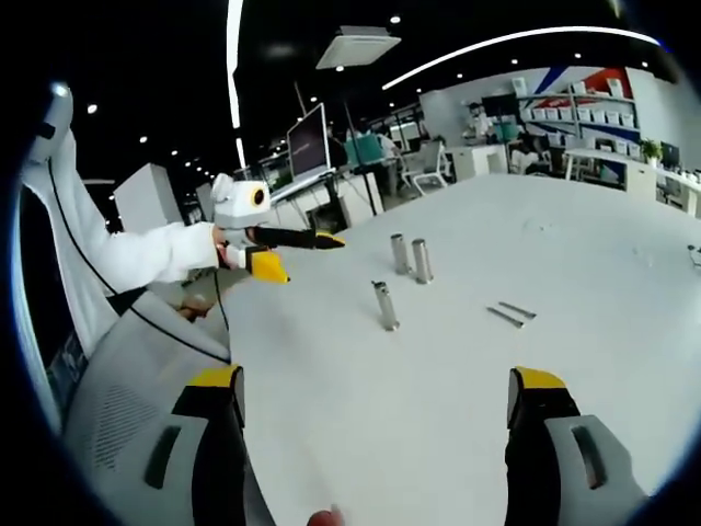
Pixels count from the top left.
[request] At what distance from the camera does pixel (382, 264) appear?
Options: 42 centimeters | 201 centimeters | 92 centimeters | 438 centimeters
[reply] 42 centimeters
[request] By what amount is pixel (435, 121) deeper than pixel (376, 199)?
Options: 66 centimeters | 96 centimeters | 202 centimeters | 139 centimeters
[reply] 202 centimeters
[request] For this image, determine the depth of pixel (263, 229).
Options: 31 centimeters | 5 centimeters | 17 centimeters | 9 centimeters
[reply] 31 centimeters
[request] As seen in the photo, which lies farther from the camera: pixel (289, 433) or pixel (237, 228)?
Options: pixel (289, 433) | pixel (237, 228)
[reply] pixel (237, 228)
